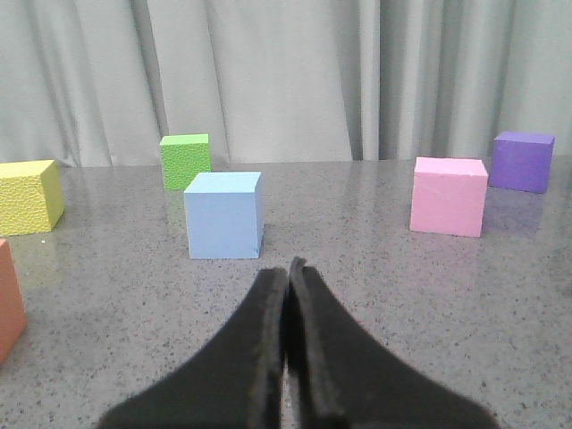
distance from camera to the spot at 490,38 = 656mm
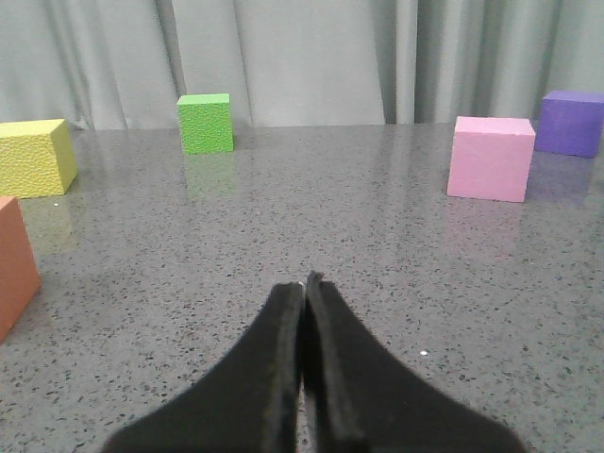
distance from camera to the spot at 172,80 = 670mm
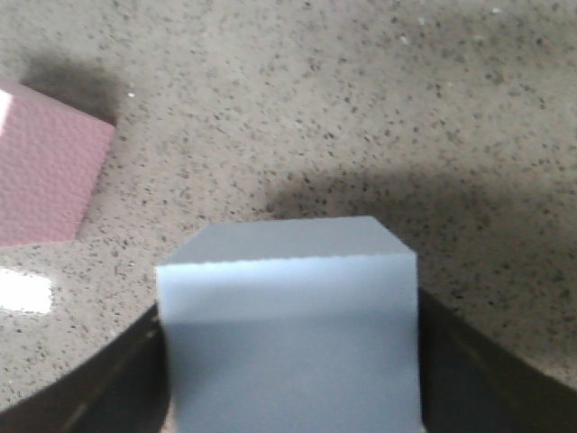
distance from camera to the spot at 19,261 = 225mm
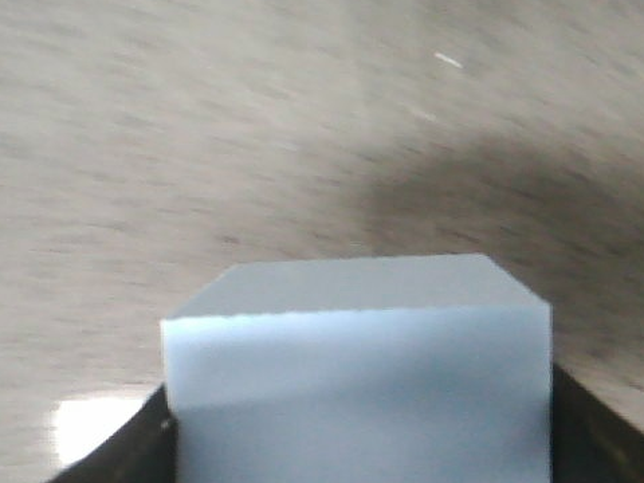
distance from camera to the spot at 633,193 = 209mm
